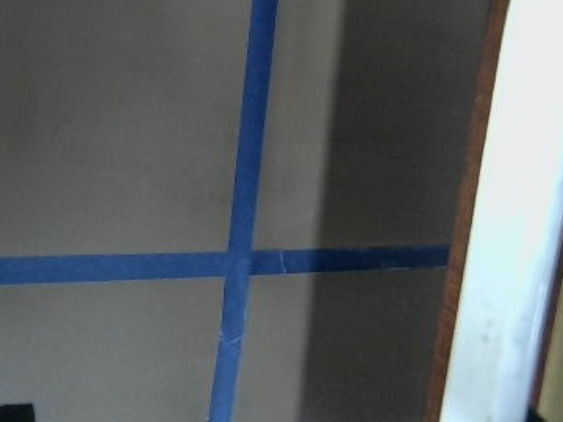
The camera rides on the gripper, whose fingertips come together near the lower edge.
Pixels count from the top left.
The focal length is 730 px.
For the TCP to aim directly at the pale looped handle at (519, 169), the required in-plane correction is 40 mm to the right and 60 mm up.
